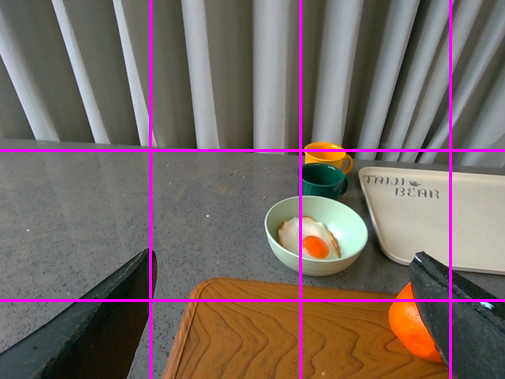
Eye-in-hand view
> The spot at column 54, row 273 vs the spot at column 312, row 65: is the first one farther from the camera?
No.
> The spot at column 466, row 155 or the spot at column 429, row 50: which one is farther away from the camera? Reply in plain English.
Measured from the camera, the farther of the spot at column 466, row 155 and the spot at column 429, row 50 is the spot at column 466, row 155.
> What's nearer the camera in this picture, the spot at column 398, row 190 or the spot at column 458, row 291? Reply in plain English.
Between the spot at column 458, row 291 and the spot at column 398, row 190, the nearer to the camera turns out to be the spot at column 458, row 291.
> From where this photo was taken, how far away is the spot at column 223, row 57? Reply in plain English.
The estimated depth of the spot at column 223, row 57 from the camera is 23.8 inches.
